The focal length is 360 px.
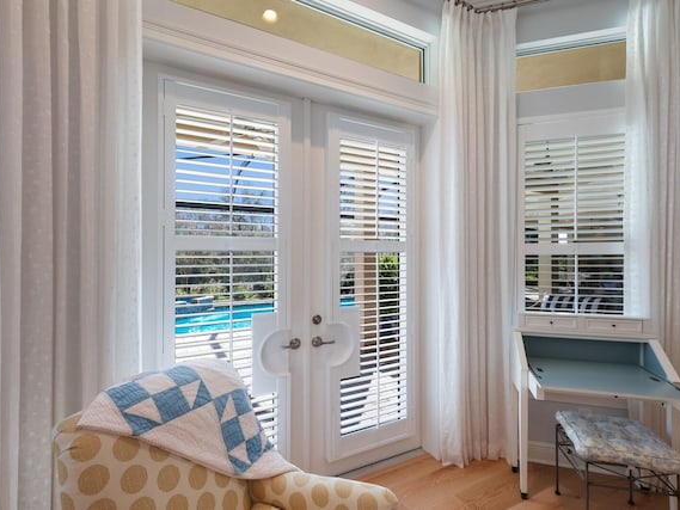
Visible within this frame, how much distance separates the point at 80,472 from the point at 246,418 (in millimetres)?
446

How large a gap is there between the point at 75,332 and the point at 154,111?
95 cm

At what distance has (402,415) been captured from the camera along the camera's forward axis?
2.29 meters

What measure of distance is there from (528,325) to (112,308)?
2.12 meters

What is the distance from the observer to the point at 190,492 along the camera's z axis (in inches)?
39.8

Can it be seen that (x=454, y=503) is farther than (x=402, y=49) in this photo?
No

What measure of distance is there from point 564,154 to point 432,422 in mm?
1885

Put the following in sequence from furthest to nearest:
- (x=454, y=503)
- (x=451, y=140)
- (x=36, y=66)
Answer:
1. (x=451, y=140)
2. (x=454, y=503)
3. (x=36, y=66)

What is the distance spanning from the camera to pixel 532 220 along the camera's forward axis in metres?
2.27

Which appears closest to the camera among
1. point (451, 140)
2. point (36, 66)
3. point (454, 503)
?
point (36, 66)

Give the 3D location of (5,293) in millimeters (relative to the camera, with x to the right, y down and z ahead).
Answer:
(-963, 110, 1069)

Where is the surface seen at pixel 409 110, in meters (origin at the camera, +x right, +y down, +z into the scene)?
(0.41, -0.86, 2.14)

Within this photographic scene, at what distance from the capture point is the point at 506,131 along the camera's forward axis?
2226 millimetres

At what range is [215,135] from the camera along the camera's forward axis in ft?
5.61

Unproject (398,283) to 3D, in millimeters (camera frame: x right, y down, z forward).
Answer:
(372, 181, 2274)

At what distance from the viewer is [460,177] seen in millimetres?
2171

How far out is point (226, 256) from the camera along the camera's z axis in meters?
1.72

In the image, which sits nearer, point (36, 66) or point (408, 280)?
point (36, 66)

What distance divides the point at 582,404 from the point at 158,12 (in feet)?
9.75

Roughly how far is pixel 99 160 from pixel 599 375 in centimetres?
241

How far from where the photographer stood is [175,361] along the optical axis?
5.29 ft

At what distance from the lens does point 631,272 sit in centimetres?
206
